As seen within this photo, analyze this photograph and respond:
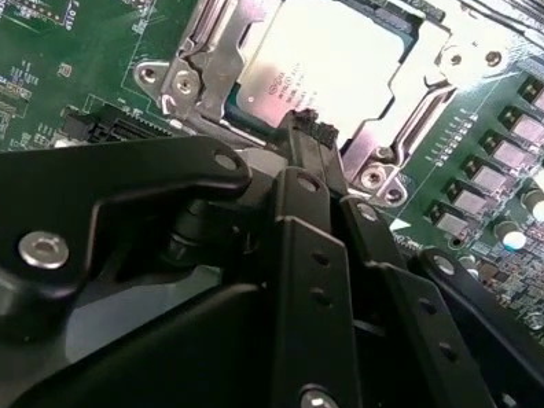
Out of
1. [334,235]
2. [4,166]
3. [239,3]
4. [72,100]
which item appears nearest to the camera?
[4,166]

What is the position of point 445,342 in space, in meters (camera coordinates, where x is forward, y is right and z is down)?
(0.089, 0.028, 0.022)

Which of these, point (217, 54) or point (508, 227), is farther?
point (508, 227)

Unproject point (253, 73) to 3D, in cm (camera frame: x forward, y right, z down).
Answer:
(16.6, -0.6, -4.0)

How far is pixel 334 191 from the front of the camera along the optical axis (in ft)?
0.437

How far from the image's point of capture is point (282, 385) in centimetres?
6.7

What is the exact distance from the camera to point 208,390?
70 millimetres

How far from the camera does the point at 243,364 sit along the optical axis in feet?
0.251

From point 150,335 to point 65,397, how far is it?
0.016 m

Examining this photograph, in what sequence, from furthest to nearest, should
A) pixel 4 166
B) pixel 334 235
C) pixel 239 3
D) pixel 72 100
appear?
pixel 72 100 > pixel 239 3 > pixel 334 235 > pixel 4 166

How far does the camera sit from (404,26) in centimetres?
16.0

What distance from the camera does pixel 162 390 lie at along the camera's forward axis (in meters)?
0.067

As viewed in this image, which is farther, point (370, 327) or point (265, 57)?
point (265, 57)

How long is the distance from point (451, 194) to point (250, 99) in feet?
0.255

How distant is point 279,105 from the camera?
0.171 meters

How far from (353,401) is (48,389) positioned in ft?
0.120

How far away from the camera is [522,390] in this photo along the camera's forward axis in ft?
0.329

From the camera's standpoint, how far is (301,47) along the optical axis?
0.527ft

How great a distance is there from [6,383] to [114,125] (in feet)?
0.394

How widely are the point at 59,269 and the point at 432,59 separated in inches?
5.12

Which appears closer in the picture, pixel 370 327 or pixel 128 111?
pixel 370 327

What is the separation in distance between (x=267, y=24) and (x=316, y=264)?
91 millimetres

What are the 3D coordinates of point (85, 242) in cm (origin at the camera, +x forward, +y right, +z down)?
(7.8, -2.7, 0.5)
